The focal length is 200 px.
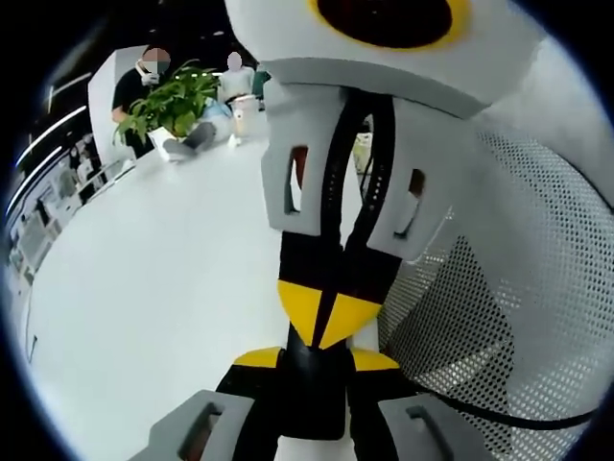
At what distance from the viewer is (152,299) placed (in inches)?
5.88

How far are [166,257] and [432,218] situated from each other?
0.253 metres

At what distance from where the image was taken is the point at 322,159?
0.064 meters

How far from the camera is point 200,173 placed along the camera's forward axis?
0.359m

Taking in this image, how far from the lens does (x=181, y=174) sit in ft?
1.222

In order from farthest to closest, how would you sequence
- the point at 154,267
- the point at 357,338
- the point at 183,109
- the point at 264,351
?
the point at 183,109 > the point at 154,267 > the point at 357,338 > the point at 264,351

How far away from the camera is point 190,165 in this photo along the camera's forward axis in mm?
410

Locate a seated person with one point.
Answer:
(144,78)

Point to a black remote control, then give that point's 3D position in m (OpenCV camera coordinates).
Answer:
(311,393), at (-0.004, 0.078, 0.090)

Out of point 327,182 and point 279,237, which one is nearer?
point 327,182

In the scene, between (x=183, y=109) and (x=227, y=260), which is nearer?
(x=227, y=260)

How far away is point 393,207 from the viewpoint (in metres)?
0.065

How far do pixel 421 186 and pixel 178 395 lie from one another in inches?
7.49

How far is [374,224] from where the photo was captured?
0.071 m

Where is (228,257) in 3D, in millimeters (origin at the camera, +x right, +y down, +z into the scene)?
(-89, 9, 188)

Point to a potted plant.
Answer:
(173, 102)

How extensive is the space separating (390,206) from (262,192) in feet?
0.806

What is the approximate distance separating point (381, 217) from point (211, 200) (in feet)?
0.922

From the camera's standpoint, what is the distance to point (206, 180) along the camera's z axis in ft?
1.077

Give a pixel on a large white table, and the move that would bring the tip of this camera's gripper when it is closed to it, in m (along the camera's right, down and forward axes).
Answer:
[154, 287], offset (-0.169, -0.010, 0.035)

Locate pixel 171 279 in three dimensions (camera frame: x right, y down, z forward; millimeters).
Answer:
(-151, 32, 167)
